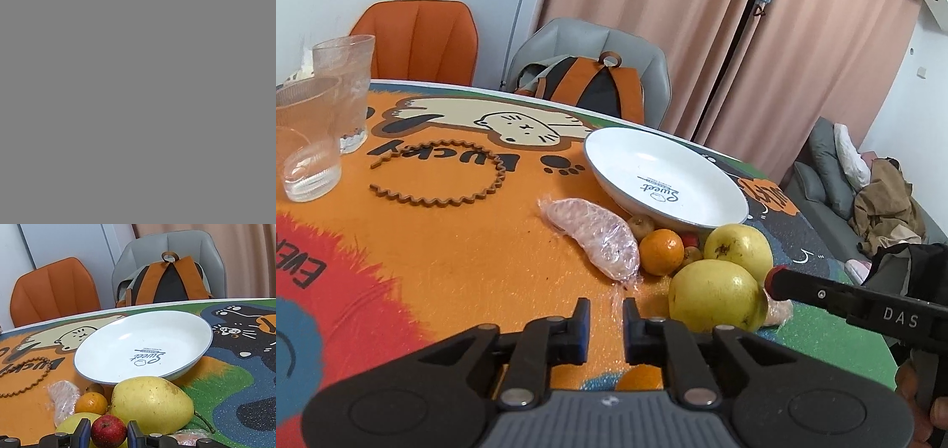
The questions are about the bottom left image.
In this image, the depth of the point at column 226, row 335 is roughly 14.7 inches.
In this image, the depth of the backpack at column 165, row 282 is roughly 31.7 inches.
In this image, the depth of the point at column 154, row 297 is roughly 31.1 inches.
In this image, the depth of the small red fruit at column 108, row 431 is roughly 4.8 inches.
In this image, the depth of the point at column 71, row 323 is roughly 24.1 inches.
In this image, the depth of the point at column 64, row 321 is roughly 25.1 inches.
